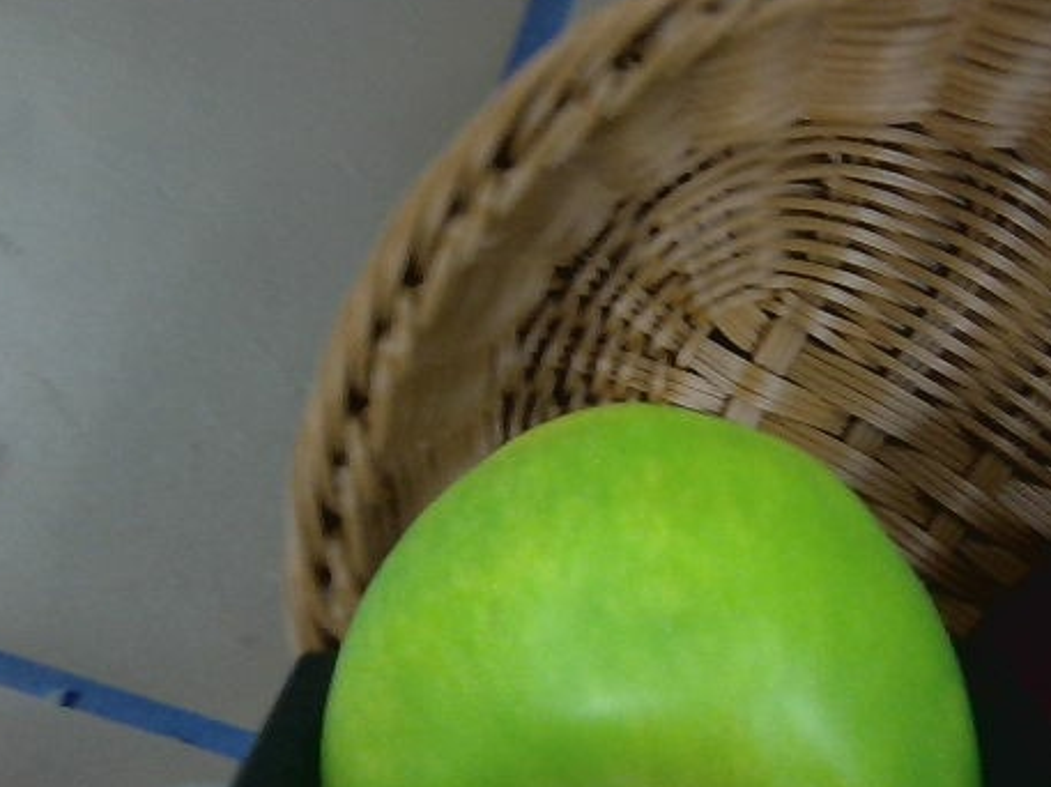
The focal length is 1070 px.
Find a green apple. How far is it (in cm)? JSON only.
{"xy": [649, 645], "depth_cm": 13.0}
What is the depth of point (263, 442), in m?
0.271
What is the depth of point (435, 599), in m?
0.137
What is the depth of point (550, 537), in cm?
13.8
